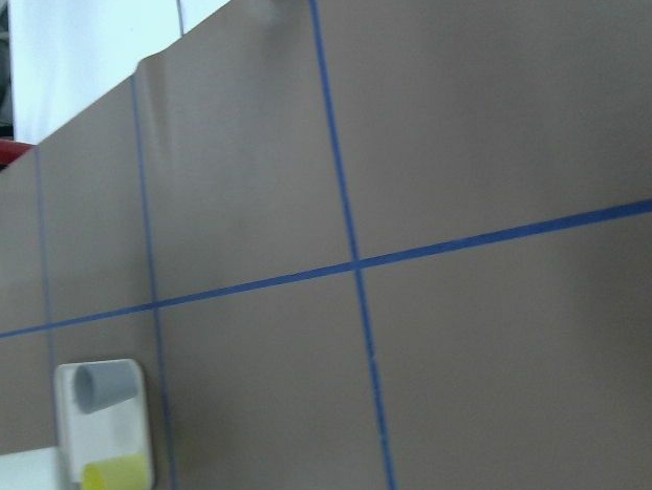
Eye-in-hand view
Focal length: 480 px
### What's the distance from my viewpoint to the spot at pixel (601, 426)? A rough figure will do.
About 39 centimeters.

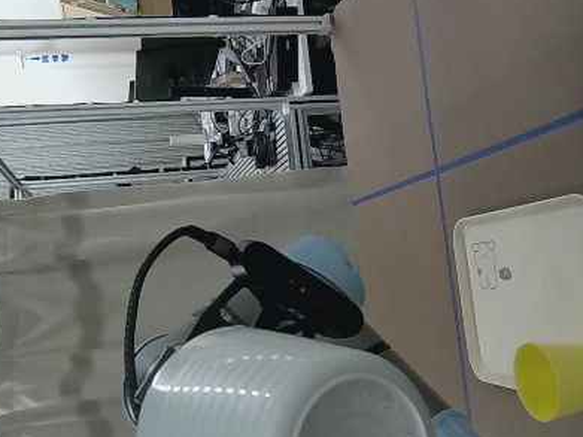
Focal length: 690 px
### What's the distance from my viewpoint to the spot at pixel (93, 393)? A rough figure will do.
About 184 centimeters.

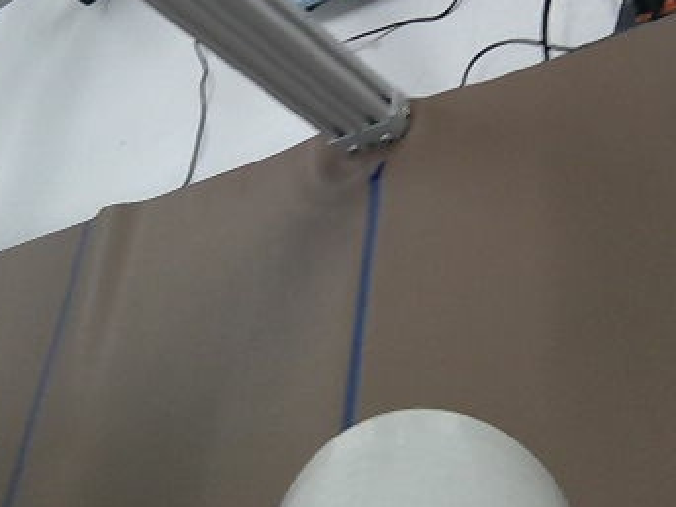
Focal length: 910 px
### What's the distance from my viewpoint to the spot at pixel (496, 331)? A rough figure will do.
About 57 centimeters.

